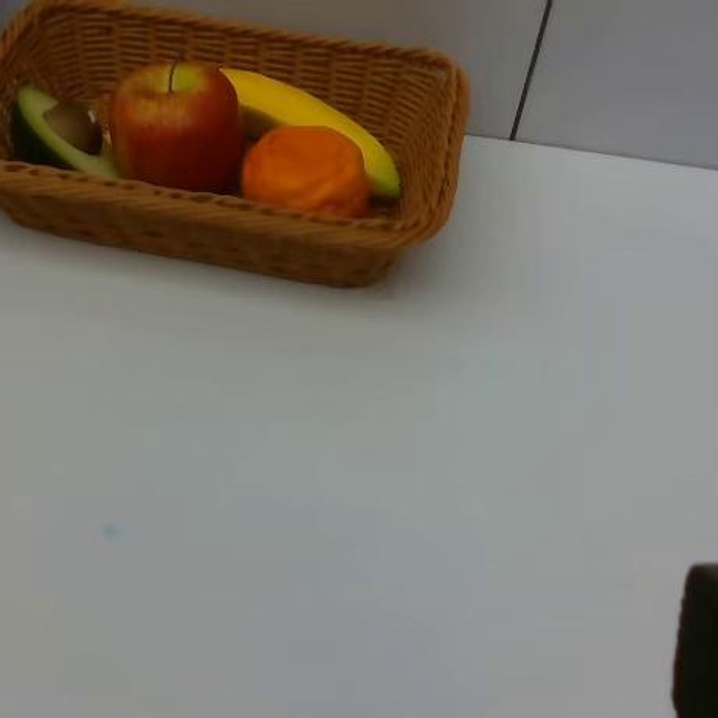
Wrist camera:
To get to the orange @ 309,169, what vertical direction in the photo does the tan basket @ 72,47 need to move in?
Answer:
down
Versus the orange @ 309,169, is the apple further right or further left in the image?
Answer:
left
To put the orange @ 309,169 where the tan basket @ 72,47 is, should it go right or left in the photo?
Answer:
left
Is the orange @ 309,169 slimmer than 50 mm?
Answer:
no
